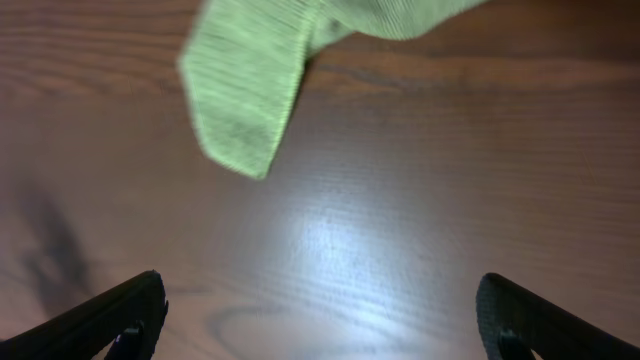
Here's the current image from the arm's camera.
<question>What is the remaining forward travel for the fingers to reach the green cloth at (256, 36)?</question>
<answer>160 mm more.</answer>
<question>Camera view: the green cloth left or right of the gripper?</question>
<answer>Looks like left.</answer>
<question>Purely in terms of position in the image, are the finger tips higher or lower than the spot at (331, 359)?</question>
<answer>In the image, the finger tips appear higher than the spot at (331, 359).</answer>
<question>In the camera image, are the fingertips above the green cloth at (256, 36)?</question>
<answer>No.</answer>
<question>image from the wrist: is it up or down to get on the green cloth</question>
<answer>Shift up.</answer>
